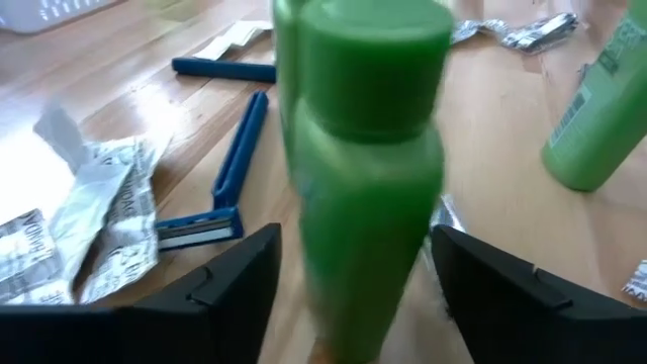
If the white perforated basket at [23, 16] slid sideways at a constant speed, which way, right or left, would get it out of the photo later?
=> right
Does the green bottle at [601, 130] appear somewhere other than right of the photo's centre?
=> no
